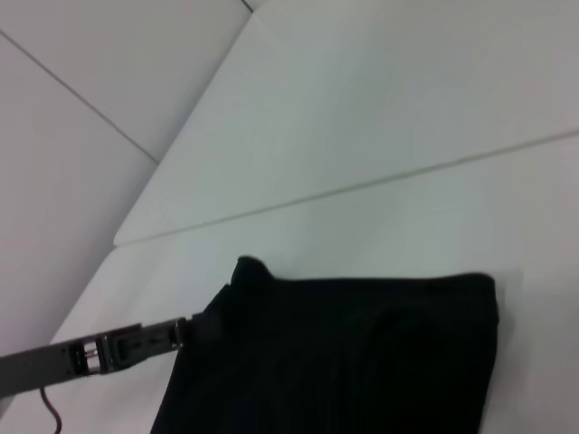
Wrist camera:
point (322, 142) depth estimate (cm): 57
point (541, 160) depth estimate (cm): 35
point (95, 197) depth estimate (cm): 86
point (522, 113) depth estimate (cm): 39
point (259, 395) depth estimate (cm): 38
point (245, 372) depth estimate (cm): 41
